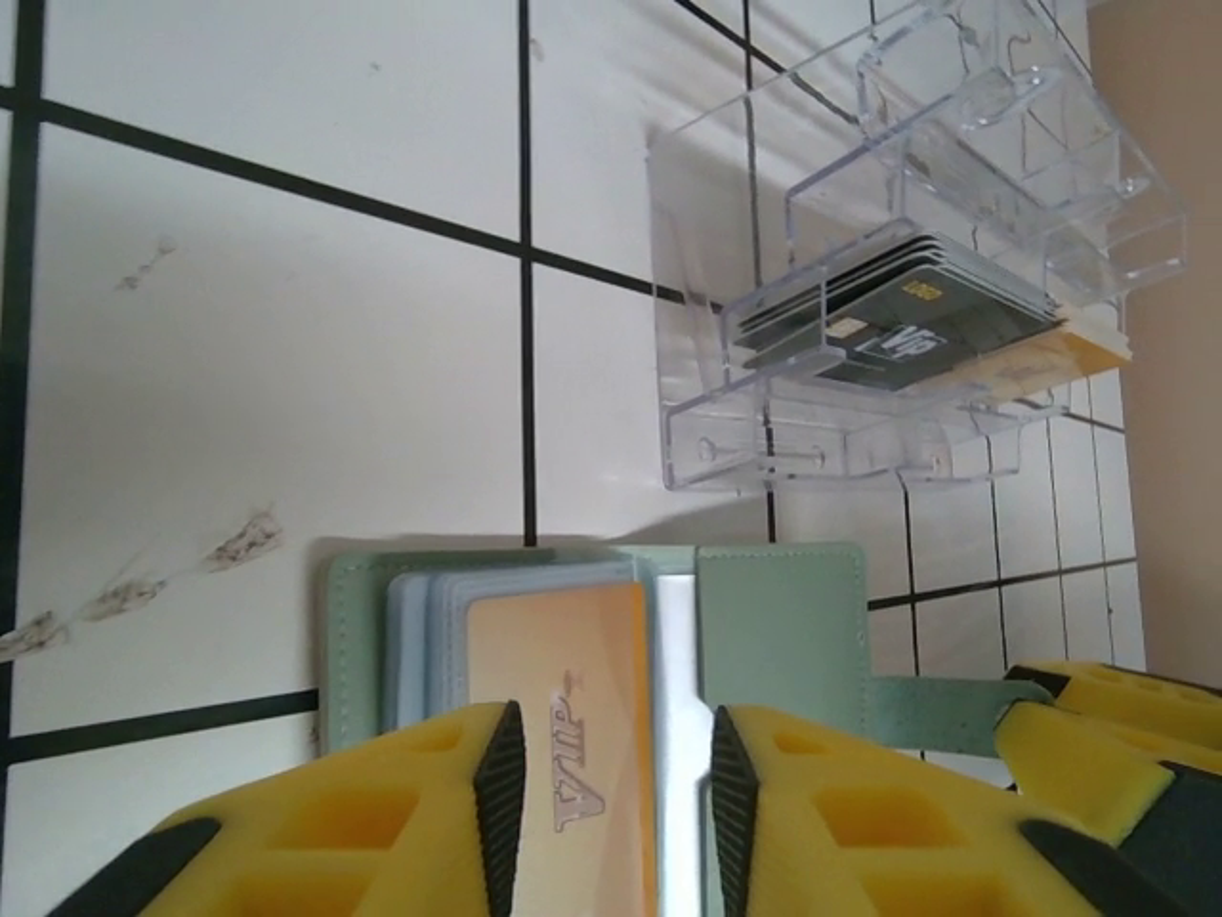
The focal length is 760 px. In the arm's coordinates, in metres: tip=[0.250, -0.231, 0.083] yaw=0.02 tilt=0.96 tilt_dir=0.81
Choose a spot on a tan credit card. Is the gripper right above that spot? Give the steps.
Tan credit card: pixel (566, 650)
Where the gripper would land: (364, 686)
Offset right in the picture ≈ 0.046 m
Offset up in the picture ≈ 0.004 m
Picture right, in the arm's axes = (cos(yaw), sin(yaw)) = (cos(0.02), sin(0.02)) = (1.000, 0.020)
Picture up, in the arm's axes = (-sin(yaw), cos(yaw)) = (-0.020, 1.000)
Move = offset right × picture right + offset up × picture up = 0.046 × (1.000, 0.020) + 0.004 × (-0.020, 1.000) = (0.046, 0.005) m
Target = tip + move = (0.250, -0.231) + (0.046, 0.005) = (0.296, -0.226) m
Length of the move = √(0.046² + 0.005²) = 0.046 m
Lined up (within 0.02 m)? 0.046 ≥ 0.02, so no
